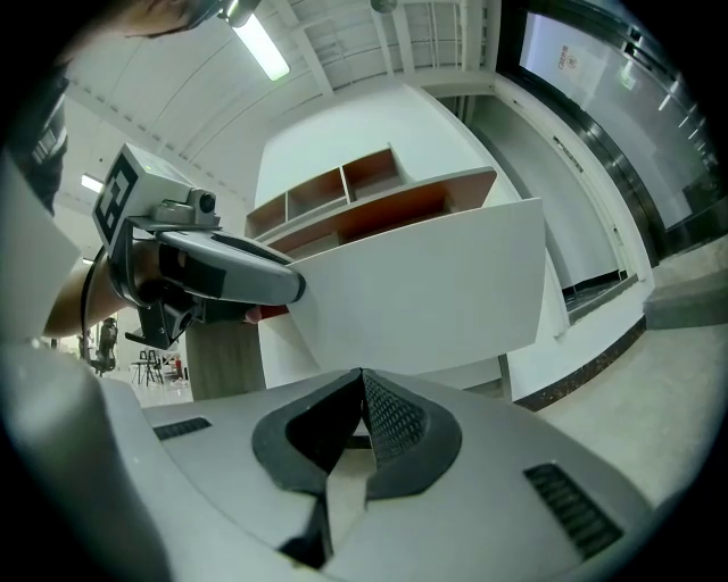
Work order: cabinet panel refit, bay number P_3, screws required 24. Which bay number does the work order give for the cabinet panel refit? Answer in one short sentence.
The bay number is P_3.

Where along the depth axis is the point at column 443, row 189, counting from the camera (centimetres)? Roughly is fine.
24 centimeters

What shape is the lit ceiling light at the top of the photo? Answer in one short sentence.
It is a long, narrow rectangle.

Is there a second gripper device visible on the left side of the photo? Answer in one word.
Yes

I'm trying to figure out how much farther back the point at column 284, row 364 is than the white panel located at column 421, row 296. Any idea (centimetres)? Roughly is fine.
59 centimeters

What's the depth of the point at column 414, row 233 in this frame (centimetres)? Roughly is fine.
12 centimeters

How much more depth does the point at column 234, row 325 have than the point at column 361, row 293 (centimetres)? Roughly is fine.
48 centimeters

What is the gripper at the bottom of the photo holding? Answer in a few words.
Nothing, it's empty.

